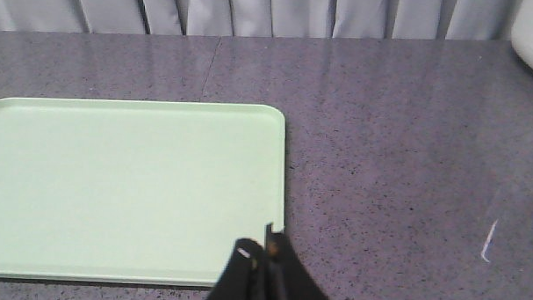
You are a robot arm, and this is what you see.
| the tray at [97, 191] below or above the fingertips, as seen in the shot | above |
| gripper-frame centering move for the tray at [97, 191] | left: 6.2 inches, down: 4.5 inches |
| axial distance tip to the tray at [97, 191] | 11.2 inches |
